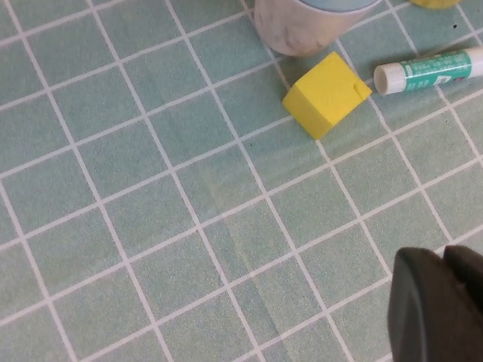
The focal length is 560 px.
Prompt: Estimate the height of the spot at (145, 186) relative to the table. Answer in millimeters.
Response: about 0 mm

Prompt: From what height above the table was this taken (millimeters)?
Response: about 340 mm

